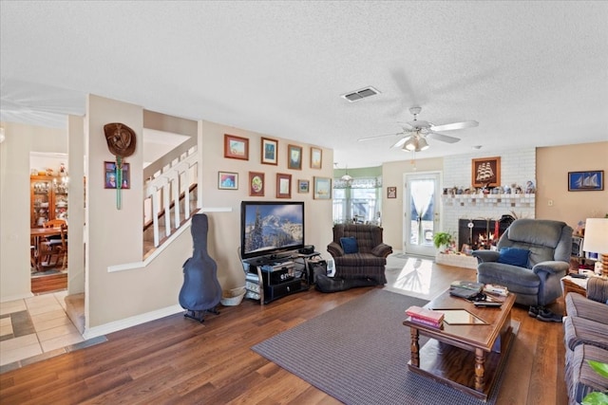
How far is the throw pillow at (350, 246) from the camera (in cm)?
473.8
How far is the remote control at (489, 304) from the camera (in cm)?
249.2
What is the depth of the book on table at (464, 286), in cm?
292.9
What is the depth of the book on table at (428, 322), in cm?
213.7
